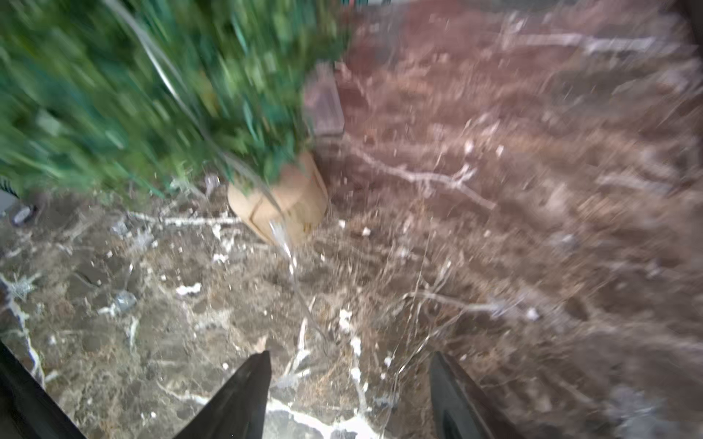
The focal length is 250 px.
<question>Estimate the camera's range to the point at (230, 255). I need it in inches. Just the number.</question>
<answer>11.0</answer>
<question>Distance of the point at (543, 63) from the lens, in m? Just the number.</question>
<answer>0.300</answer>
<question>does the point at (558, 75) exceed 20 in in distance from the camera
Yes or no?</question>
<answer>no</answer>
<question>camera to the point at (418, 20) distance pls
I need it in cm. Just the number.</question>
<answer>41.3</answer>
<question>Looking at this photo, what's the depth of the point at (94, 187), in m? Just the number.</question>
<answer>0.097</answer>
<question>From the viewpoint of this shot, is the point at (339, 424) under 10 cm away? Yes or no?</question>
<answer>no</answer>
